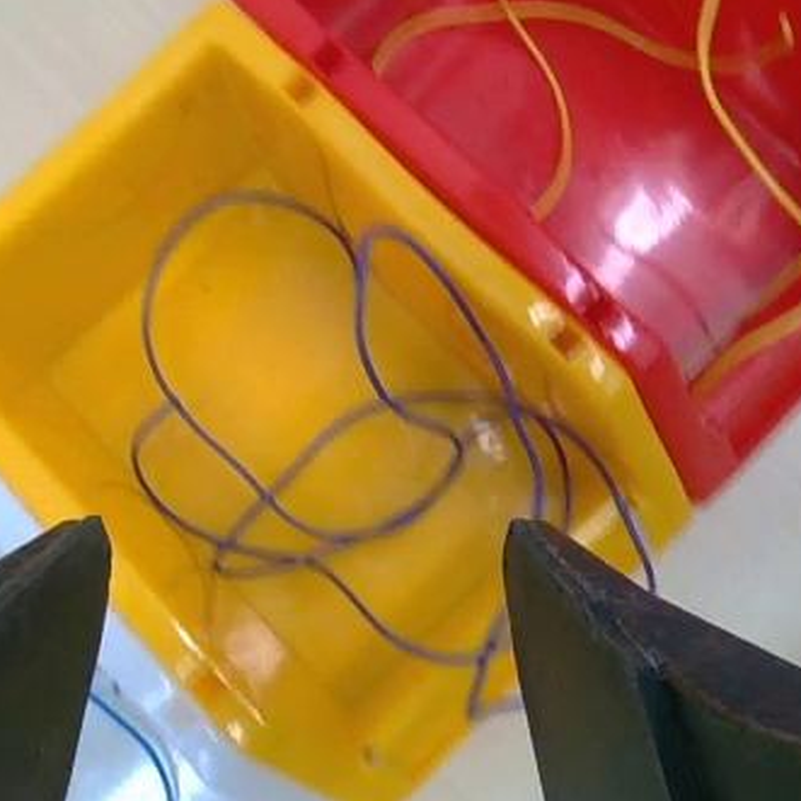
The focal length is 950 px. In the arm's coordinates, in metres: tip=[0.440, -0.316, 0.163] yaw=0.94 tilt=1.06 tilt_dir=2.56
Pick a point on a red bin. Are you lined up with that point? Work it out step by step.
Red bin: pixel (664, 243)
Spot straight below the gripper: (364, 563)
Gap right in the image ≈ 0.095 m
Gap up in the image ≈ 0.097 m
Image right, in the arm's axes = (cos(yaw), sin(yaw)) = (cos(0.94), sin(0.94)) = (0.590, 0.808)
Image up, in the arm's axes = (-sin(yaw), cos(yaw)) = (-0.808, 0.590)
Move = gap right × image right + gap up × image up = 0.095 × (0.590, 0.808) + 0.097 × (-0.808, 0.590) = (-0.022, 0.134) m
Target = tip + move = (0.440, -0.316) + (-0.022, 0.134) = (0.418, -0.182) m
Length of the move = √((-0.022)² + 0.134²) = 0.136 m
Lined up (within 0.02 m)? 0.136 ≥ 0.02, so no
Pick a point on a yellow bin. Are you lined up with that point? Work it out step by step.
Yellow bin: pixel (20, 323)
Spot straight below the gripper: (364, 563)
Gap right in the image ≈ -0.093 m
Gap up in the image ≈ 0.066 m
Image right, in the arm's axes = (cos(yaw), sin(yaw)) = (cos(0.94), sin(0.94)) = (0.590, 0.808)
Image up, in the arm's axes = (-sin(yaw), cos(yaw)) = (-0.808, 0.590)
Move = gap right × image right + gap up × image up = -0.093 × (0.590, 0.808) + 0.066 × (-0.808, 0.590) = (-0.108, -0.036) m
Target = tip + move = (0.440, -0.316) + (-0.108, -0.036) = (0.332, -0.352) m
Length of the move = √((-0.108)² + (-0.036)²) = 0.114 m
Lined up (within 0.02 m)? 0.114 ≥ 0.02, so no
